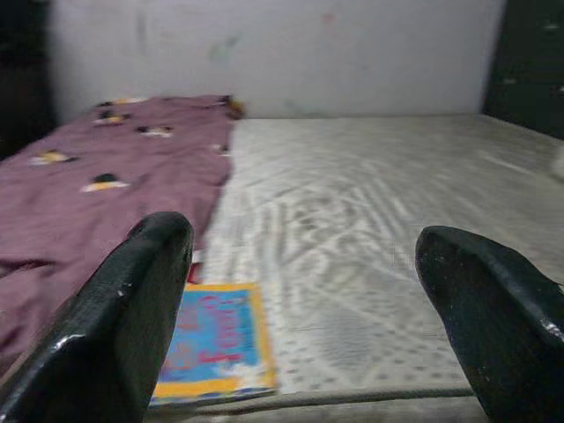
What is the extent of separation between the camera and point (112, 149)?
100.7 centimetres

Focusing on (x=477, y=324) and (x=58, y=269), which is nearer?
(x=477, y=324)

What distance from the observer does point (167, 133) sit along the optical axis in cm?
116.6

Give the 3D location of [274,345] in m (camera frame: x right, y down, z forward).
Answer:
(-0.010, 0.152, 0.402)

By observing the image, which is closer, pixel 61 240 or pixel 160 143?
pixel 61 240

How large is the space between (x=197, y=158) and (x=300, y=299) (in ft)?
1.947

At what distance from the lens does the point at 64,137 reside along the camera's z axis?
1108 millimetres

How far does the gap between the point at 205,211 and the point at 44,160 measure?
580 mm

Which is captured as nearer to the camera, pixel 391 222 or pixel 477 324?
pixel 477 324

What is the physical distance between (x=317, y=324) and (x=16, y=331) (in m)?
0.315

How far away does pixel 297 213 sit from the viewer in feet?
2.276

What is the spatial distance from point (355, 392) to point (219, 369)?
0.136 metres

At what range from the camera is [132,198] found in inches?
28.02

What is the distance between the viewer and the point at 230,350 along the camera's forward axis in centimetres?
38.3

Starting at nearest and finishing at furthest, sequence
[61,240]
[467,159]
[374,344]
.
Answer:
1. [374,344]
2. [61,240]
3. [467,159]

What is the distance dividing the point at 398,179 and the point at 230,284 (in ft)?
1.769

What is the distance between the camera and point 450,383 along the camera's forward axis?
35.2cm

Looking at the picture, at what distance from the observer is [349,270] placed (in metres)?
0.523

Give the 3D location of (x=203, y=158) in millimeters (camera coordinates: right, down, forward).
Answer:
(-212, -137, 945)

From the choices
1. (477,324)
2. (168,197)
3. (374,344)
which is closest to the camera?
(477,324)

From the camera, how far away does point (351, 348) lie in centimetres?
39.4

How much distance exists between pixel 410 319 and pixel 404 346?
45mm

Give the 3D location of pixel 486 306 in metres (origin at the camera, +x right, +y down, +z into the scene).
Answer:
(0.040, 0.019, 0.071)
